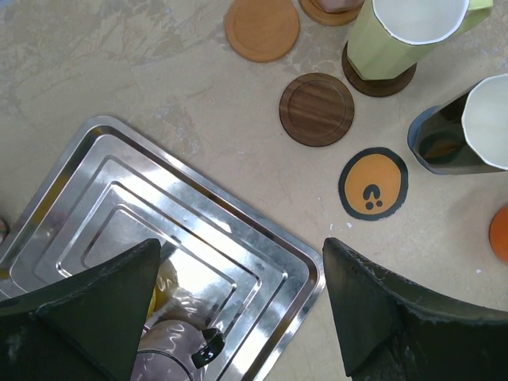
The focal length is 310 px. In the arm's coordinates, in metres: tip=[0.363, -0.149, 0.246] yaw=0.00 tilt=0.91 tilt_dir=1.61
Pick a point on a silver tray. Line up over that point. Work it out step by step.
Silver tray: at (115, 192)
Spot straight below the gripper: (257, 227)
Offset right in the image ≈ -0.175 m
Offset up in the image ≈ 0.042 m
Image right, in the arm's axes = (cos(yaw), sin(yaw)) = (cos(0.00), sin(0.00)) = (1.000, 0.000)
Image up, in the arm's axes = (-sin(yaw), cos(yaw)) = (0.000, 1.000)
Move = offset right × image right + offset up × image up = -0.175 × (1.000, 0.000) + 0.042 × (0.000, 1.000) = (-0.175, 0.042) m
Goal = tip + move = (0.363, -0.149) + (-0.175, 0.042) = (0.188, -0.107) m
Distance to move = √((-0.175)² + 0.042²) = 0.180 m
Lined up to begin with (within 0.02 m)? 0.180 ≥ 0.02, so no
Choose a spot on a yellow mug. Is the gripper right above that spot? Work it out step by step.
Yellow mug: at (394, 33)
Spot straight below the gripper: (257, 227)
Offset right in the image ≈ 0.118 m
Offset up in the image ≈ 0.167 m
Image right, in the arm's axes = (cos(yaw), sin(yaw)) = (cos(0.00), sin(0.00)) = (1.000, 0.000)
Image up, in the arm's axes = (-sin(yaw), cos(yaw)) = (0.000, 1.000)
Move = offset right × image right + offset up × image up = 0.118 × (1.000, 0.000) + 0.167 × (0.000, 1.000) = (0.118, 0.167) m
Goal = tip + move = (0.363, -0.149) + (0.118, 0.167) = (0.481, 0.018) m
Distance to move = √(0.118² + 0.167²) = 0.204 m
Lined up (within 0.02 m)? 0.204 ≥ 0.02, so no
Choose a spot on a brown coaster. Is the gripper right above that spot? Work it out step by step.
Brown coaster: at (316, 106)
Spot straight below the gripper: (257, 227)
Offset right in the image ≈ 0.070 m
Offset up in the image ≈ 0.145 m
Image right, in the arm's axes = (cos(yaw), sin(yaw)) = (cos(0.00), sin(0.00)) = (1.000, 0.000)
Image up, in the arm's axes = (-sin(yaw), cos(yaw)) = (0.000, 1.000)
Move = offset right × image right + offset up × image up = 0.070 × (1.000, 0.000) + 0.145 × (0.000, 1.000) = (0.070, 0.145) m
Goal = tip + move = (0.363, -0.149) + (0.070, 0.145) = (0.433, -0.004) m
Distance to move = √(0.070² + 0.145²) = 0.161 m
Lined up (within 0.02 m)? 0.161 ≥ 0.02, so no
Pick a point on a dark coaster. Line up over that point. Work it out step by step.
Dark coaster: at (385, 87)
Spot straight below the gripper: (257, 227)
Offset right in the image ≈ 0.153 m
Offset up in the image ≈ 0.168 m
Image right, in the arm's axes = (cos(yaw), sin(yaw)) = (cos(0.00), sin(0.00)) = (1.000, 0.000)
Image up, in the arm's axes = (-sin(yaw), cos(yaw)) = (0.000, 1.000)
Move = offset right × image right + offset up × image up = 0.153 × (1.000, 0.000) + 0.168 × (0.000, 1.000) = (0.153, 0.168) m
Goal = tip + move = (0.363, -0.149) + (0.153, 0.168) = (0.516, 0.019) m
Distance to move = √(0.153² + 0.168²) = 0.227 m
Lined up to begin with (within 0.02 m)? 0.227 ≥ 0.02, so no
